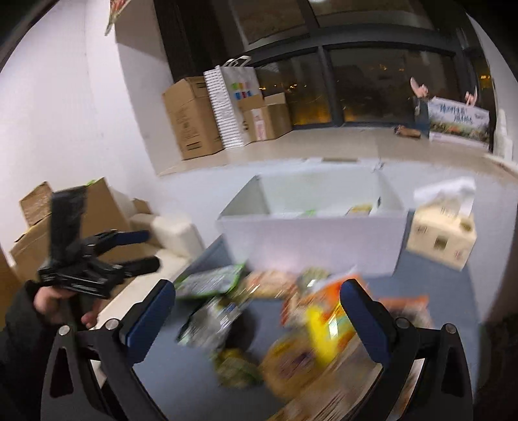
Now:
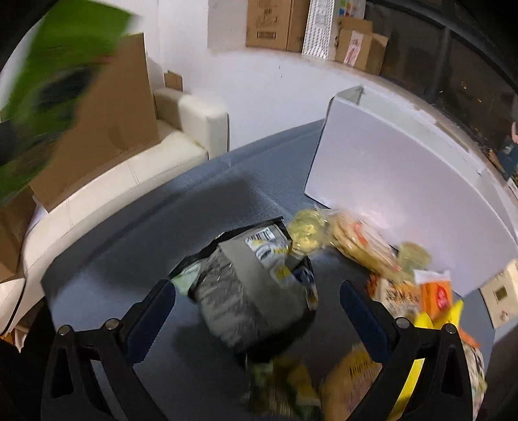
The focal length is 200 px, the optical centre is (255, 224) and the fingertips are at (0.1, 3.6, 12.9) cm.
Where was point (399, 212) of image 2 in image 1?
[302, 252]
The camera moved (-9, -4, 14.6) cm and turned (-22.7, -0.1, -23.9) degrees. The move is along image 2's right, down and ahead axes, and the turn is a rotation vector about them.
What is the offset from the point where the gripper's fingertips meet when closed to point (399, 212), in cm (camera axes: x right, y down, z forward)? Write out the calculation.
Match in image 1: (302, 252)
Lens distortion: too large to triangulate
Estimated depth: about 16.0 cm
Right of the camera: about 14.4 cm
Down from the camera: about -1.1 cm
From the fingertips = (right, down, depth) - fingertips = (14.4, -1.1, 16.0) - (0.1, 3.6, 12.9) = (14.3, -4.7, 3.1) cm
If I closed now, would that point be between the fingertips? no
